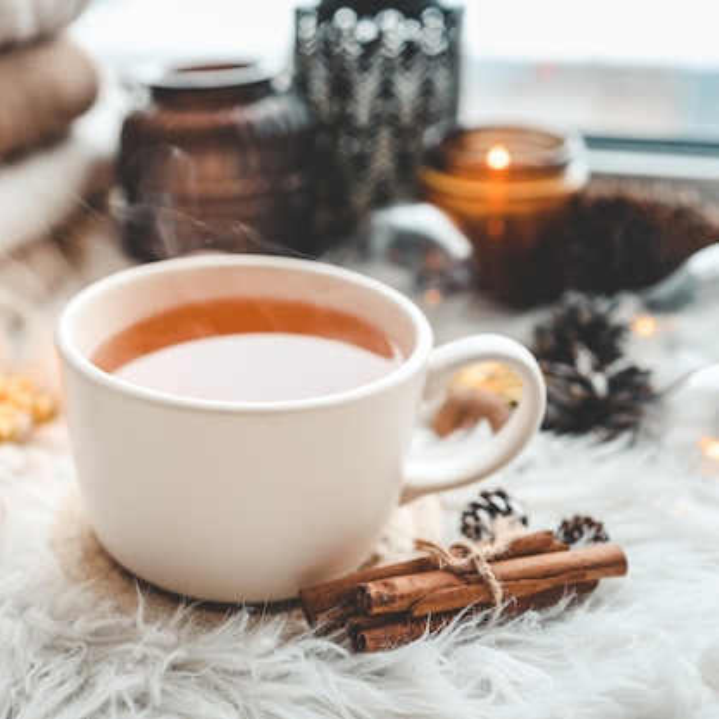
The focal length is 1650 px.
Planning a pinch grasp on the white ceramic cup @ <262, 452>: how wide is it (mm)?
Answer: around 98 mm
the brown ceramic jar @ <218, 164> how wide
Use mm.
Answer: around 86 mm
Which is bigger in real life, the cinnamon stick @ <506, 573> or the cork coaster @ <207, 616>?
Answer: the cork coaster
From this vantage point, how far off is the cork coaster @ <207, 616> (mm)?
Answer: around 479 mm
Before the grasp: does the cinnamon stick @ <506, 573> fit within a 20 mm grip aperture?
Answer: yes
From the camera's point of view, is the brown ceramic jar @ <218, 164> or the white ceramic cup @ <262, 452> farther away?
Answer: the brown ceramic jar
